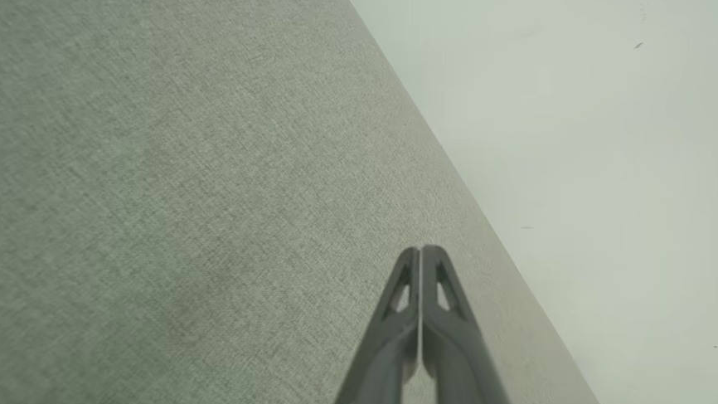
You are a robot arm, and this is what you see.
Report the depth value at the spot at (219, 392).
15.5 centimetres
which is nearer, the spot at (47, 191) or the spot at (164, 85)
The spot at (47, 191)
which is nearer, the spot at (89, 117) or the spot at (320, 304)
The spot at (89, 117)
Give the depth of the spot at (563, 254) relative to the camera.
65.6 centimetres
